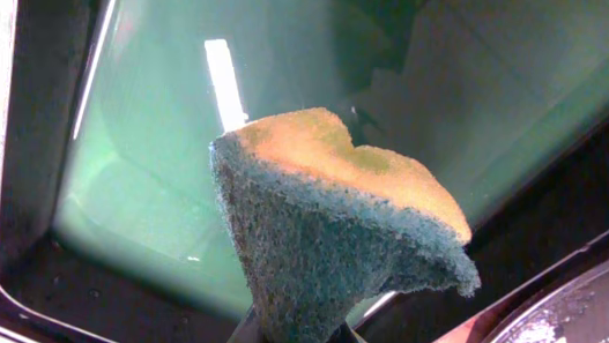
Which one is less deep in the scene, the surface at (53, 166) or the surface at (132, 217)?
Answer:
the surface at (53, 166)
Under 100 millimeters from the camera, the surface at (571, 142)? Answer yes or no.
Answer:
no
Quick sanity check: the surface at (495, 8) more than 50 millimeters out from the camera? Answer yes or no.
Answer:
yes
How far into the scene is the surface at (88, 74), counting from the camera?
Answer:
142 millimeters
Quick one: depth of the surface at (257, 299)?
Answer:
72 millimeters
How far away from the viewer does the surface at (73, 9) sit?
Answer:
117 millimeters
